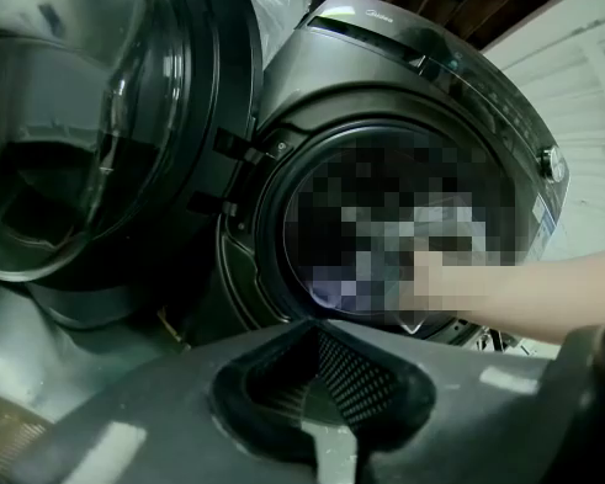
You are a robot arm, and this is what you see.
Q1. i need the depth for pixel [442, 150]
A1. 0.191m

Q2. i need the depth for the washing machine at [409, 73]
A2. 0.167m

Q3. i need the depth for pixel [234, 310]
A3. 0.324m

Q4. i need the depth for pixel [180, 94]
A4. 0.124m

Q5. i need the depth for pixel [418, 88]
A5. 0.170m

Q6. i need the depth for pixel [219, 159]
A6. 0.194m

